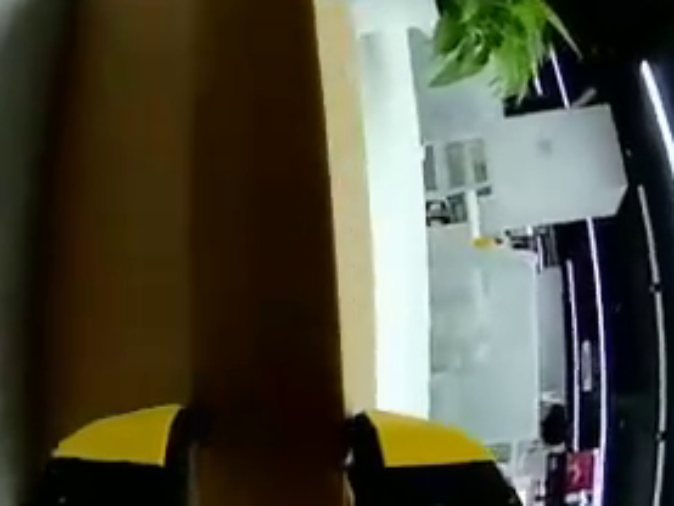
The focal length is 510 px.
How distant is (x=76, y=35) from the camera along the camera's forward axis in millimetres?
187

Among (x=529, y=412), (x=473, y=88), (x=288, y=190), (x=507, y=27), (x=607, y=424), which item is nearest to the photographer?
(x=288, y=190)

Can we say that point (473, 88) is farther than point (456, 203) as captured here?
No

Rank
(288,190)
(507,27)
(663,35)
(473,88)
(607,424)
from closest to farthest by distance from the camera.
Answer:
(288,190)
(507,27)
(473,88)
(663,35)
(607,424)

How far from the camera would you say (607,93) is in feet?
15.665

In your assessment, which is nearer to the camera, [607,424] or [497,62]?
[497,62]

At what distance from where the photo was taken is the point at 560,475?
2.882m

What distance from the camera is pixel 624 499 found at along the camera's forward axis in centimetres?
438.5

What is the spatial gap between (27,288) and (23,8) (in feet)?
0.401

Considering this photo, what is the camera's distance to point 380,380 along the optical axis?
2.232 ft

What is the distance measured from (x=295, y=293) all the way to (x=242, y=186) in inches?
1.22

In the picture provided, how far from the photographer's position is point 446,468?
8.8 cm

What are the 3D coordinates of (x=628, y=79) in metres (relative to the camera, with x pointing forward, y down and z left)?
(4.228, -1.548, -2.922)

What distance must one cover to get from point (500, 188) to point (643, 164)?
169.4 centimetres

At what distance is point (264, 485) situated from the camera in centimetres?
11.2

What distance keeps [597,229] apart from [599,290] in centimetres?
66.1

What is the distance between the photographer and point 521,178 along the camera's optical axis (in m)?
5.405

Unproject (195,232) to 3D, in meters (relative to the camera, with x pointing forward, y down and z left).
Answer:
(0.129, -0.005, 0.036)

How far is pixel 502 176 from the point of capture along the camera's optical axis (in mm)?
5470

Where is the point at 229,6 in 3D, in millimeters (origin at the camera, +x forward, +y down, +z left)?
(138, -73, 30)

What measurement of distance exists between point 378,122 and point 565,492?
3.065 metres

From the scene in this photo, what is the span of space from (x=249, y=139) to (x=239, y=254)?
1.19 inches
